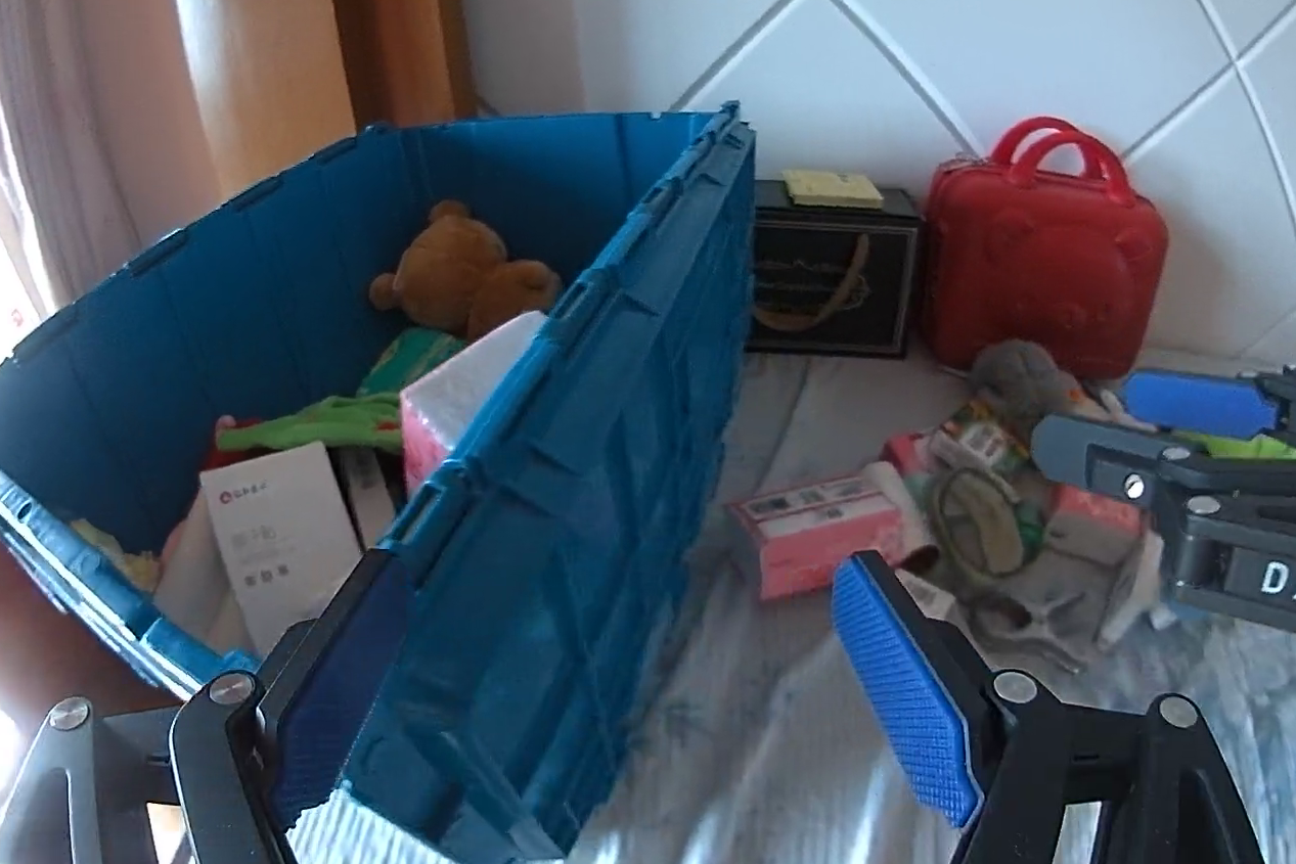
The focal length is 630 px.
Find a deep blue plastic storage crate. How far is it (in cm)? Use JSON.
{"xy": [543, 546], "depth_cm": 16.5}
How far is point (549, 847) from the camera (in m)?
0.21
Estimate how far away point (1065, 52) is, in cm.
54.1
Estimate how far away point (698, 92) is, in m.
0.72
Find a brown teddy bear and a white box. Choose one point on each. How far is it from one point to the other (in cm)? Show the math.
Brown teddy bear: at (458, 283), depth ≈ 60.9 cm
White box: at (287, 542), depth ≈ 29.2 cm
Difference in the image plane ≈ 18.3 cm
Depth difference = 60.9 - 29.2 = 31.7 cm
Total distance = √(difference in the image plane² + depth difference²) = √(18.3² + 31.7²) = 36.6 cm
